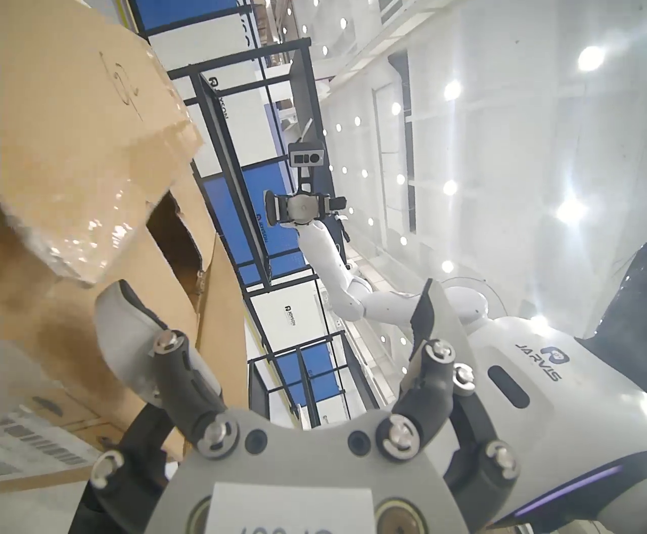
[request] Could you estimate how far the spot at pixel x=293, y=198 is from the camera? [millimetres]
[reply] About 435 mm
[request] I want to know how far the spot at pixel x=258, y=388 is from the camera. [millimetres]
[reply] About 1633 mm
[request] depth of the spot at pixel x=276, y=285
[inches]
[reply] About 40.4 in
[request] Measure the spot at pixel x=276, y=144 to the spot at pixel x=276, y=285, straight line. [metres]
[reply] About 2.364 m
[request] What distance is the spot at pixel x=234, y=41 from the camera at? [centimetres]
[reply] About 228.9 cm
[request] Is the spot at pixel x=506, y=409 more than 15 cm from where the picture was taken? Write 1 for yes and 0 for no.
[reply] 1
